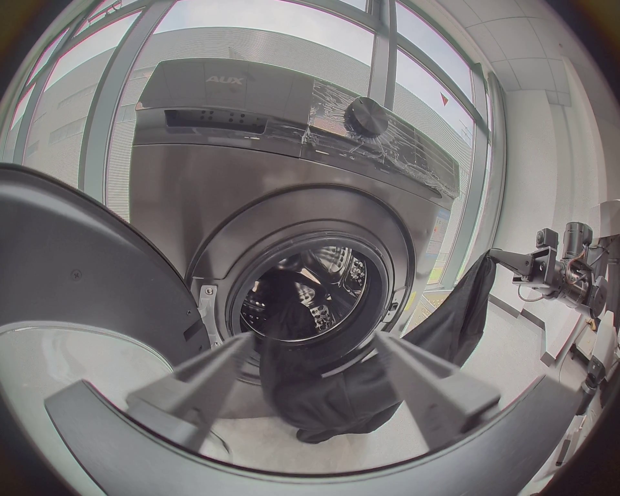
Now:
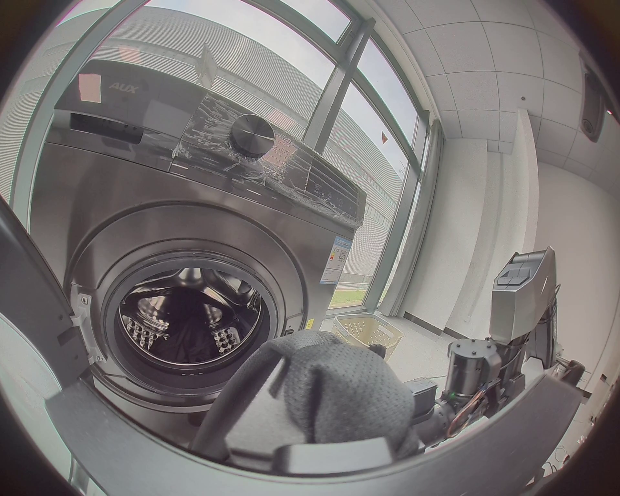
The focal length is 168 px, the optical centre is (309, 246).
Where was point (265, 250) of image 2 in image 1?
[384, 225]
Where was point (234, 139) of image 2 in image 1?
[357, 121]
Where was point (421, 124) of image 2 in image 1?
[477, 79]
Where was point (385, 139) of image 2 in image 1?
[445, 101]
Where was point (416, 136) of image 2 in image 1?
[475, 93]
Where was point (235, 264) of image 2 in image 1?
[360, 241]
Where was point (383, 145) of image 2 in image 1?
[443, 108]
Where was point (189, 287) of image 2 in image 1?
[286, 269]
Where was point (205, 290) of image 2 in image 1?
[302, 271]
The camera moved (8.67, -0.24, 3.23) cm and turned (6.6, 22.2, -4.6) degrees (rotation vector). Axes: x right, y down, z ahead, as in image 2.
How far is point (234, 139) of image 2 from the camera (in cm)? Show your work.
Same point in image 1: (357, 121)
Lens distortion: too large to triangulate
Depth ≈ 16.9 cm
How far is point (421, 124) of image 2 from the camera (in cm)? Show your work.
Same point in image 1: (477, 79)
Lens distortion: too large to triangulate
Depth ≈ 173.7 cm
